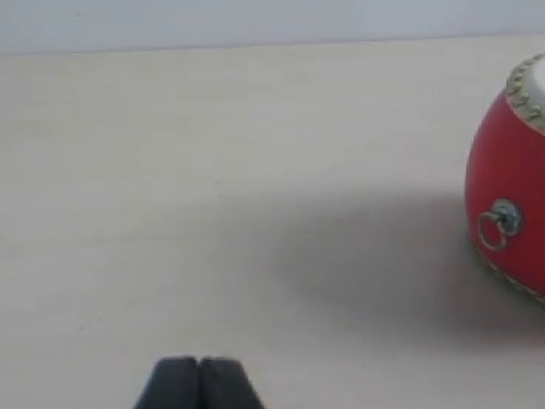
depth at the spot at pixel x=125, y=359	34 cm
depth at the spot at pixel x=459, y=42	69 cm
depth at the spot at pixel x=446, y=85	61 cm
